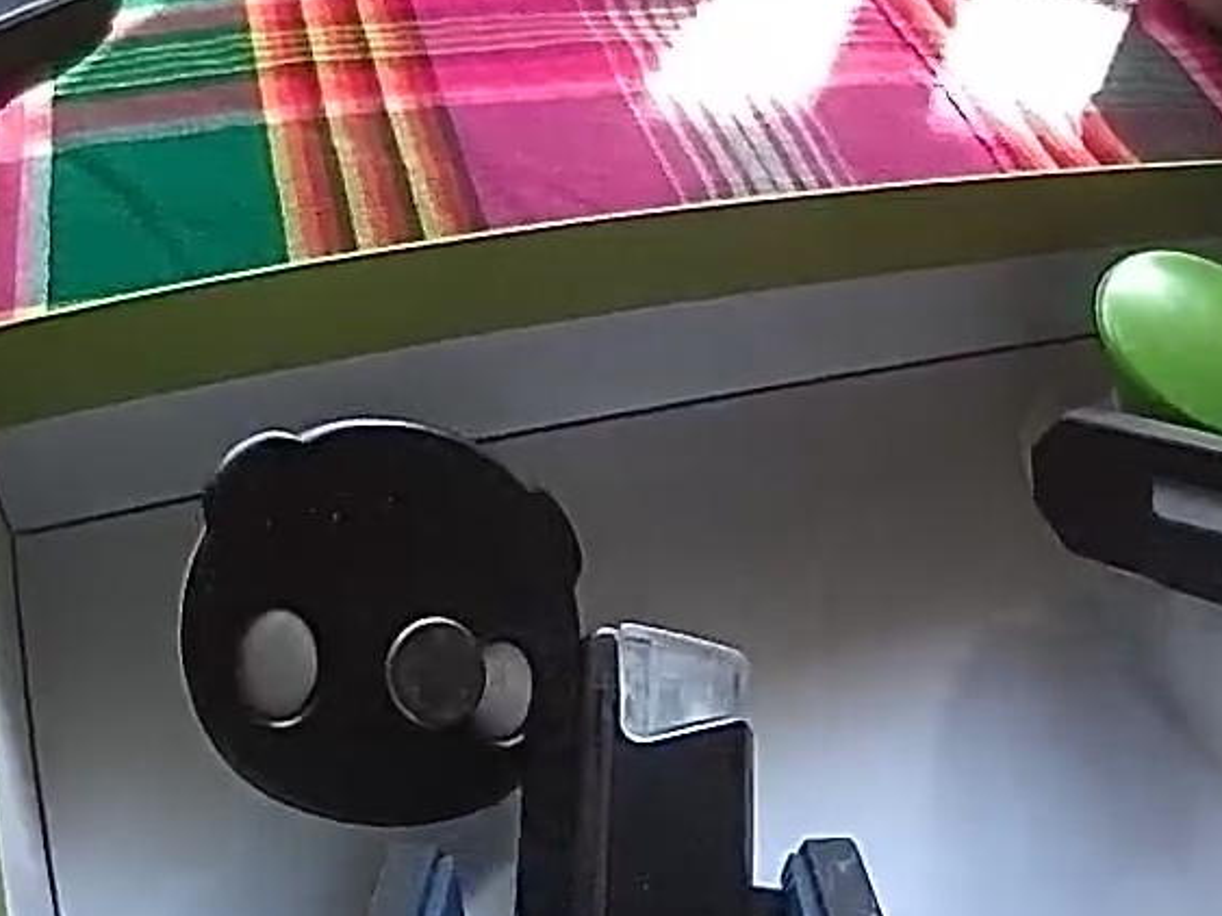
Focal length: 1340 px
For the black bear-shaped disc, the width is 3.9 cm.
Seen from the camera, the black bear-shaped disc lies at a depth of 12.5 cm.
